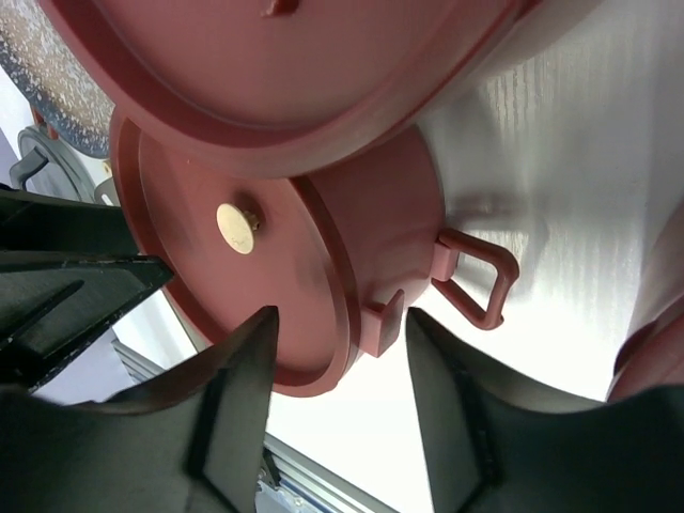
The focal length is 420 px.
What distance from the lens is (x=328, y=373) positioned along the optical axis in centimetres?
16.0

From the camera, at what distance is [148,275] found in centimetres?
19.0

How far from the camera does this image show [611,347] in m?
0.159

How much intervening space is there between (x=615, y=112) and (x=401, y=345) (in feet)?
0.506

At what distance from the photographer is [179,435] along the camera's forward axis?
0.201ft

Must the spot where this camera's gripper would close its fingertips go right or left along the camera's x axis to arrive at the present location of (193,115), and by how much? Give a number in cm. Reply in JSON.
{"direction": "left", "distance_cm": 4.9}

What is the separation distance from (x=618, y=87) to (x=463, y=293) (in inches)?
3.52

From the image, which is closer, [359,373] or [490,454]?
[490,454]

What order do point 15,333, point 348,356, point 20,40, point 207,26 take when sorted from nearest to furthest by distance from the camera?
point 207,26 → point 348,356 → point 15,333 → point 20,40

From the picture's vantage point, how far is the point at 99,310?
188 millimetres

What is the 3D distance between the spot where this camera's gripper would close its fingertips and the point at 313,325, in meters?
0.018

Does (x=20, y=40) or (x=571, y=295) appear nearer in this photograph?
(x=571, y=295)

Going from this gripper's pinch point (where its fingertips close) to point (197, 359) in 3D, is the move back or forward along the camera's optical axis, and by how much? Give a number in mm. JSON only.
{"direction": "back", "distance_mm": 54}

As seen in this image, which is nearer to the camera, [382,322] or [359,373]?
[382,322]

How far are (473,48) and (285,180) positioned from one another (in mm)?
59

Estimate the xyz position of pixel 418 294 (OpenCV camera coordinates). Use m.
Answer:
(0.030, 0.014, 0.172)

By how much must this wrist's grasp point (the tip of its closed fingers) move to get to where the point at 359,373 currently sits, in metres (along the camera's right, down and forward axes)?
(0.011, 0.055, 0.128)

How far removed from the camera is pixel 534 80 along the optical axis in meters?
0.132

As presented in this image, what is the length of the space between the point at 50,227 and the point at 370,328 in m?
0.189

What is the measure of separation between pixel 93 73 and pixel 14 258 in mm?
85

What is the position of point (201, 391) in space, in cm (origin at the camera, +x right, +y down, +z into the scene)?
(-2.6, 2.4, 7.6)

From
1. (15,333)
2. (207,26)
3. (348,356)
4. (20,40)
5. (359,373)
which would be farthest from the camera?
(20,40)

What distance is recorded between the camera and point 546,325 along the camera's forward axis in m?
0.172

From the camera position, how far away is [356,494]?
37.3cm

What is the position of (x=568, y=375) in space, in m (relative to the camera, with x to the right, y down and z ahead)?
(0.095, 0.049, 0.178)

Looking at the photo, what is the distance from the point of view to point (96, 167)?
0.387 meters
